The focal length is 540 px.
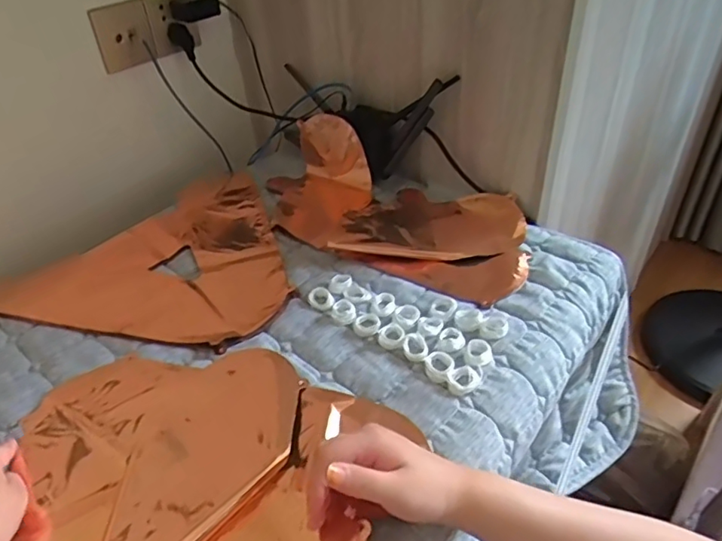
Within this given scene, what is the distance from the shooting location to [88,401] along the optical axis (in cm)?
55.0

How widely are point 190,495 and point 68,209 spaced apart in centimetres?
64.3

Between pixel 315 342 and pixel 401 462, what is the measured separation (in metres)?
0.22

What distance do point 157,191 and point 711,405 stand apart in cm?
139.3

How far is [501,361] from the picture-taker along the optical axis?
0.57 metres

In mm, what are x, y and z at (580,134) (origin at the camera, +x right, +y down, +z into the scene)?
(340, -211, 840)

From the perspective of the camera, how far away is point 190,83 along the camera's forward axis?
0.89 meters

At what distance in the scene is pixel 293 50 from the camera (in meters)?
0.87

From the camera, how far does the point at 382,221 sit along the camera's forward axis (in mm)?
764

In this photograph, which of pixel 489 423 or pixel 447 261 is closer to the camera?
pixel 489 423

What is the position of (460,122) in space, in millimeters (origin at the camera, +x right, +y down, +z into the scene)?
(133, -198, 726)

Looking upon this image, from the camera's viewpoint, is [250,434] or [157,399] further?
[157,399]

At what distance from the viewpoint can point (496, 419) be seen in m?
0.52

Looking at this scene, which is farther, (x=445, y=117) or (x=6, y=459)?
(x=445, y=117)

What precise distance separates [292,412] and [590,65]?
0.56 meters

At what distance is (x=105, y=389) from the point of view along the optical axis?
559mm

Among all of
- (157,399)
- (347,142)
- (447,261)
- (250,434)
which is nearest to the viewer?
(250,434)

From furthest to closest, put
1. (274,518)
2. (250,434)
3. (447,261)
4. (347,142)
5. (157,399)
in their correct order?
1. (347,142)
2. (447,261)
3. (157,399)
4. (250,434)
5. (274,518)

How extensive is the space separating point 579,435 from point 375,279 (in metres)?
0.35

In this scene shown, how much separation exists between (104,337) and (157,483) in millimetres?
226

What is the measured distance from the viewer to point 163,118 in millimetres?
873

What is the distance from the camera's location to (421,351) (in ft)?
1.87

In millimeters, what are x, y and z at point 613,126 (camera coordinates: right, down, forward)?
(402, -228, 863)
